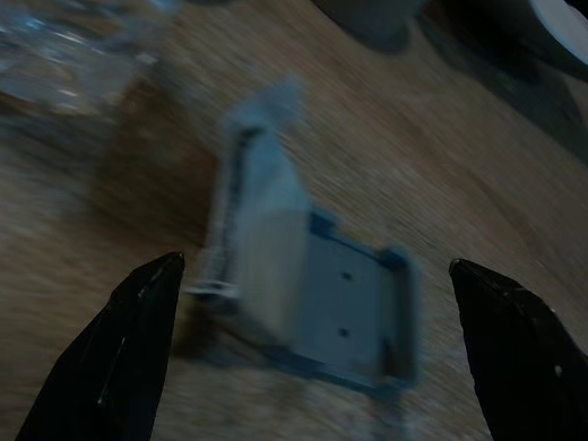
Q: Given pixel (576,309) and pixel (327,347), return the one farther from the camera.
A: I think pixel (576,309).
Q: Give the depth of pixel (241,421) relative to the camera. Report lengths in cm.
A: I'd estimate 11.4 cm.
Q: Is it pixel (234,212) or pixel (570,94) that's farther from the camera?
A: The farther one is pixel (570,94).
Q: Looking at this photo, what's the depth of pixel (485,97), in cm?
A: 29.3 cm or so.
Q: So how far away from us is pixel (489,74) in this picture, in cm?
A: About 31.2 cm.
Q: For the log: distance between pixel (485,97) and pixel (327,347), in cm?
A: About 22.6 cm, straight-line.
